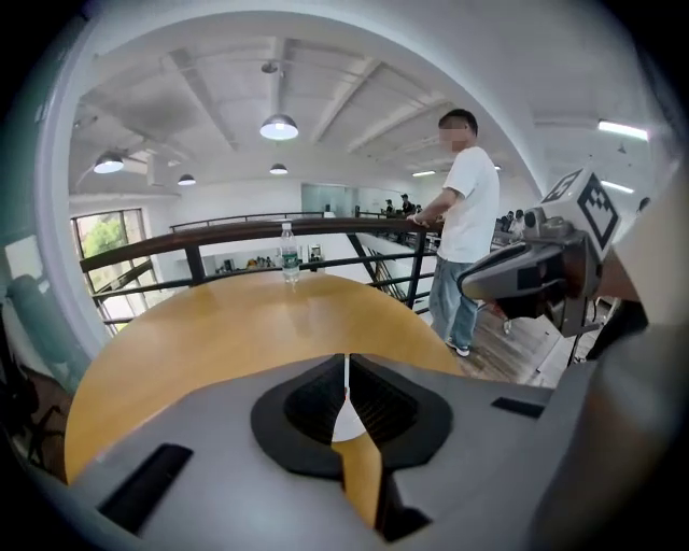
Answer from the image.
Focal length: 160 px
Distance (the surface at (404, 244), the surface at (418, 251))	413.4 centimetres
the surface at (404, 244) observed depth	491.1 centimetres
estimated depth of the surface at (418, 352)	32.4 centimetres
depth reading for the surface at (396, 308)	48.9 centimetres
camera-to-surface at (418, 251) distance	108.9 centimetres
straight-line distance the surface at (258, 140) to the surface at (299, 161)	160.5 centimetres
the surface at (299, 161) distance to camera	509.5 centimetres
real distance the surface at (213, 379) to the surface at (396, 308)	50.1 centimetres
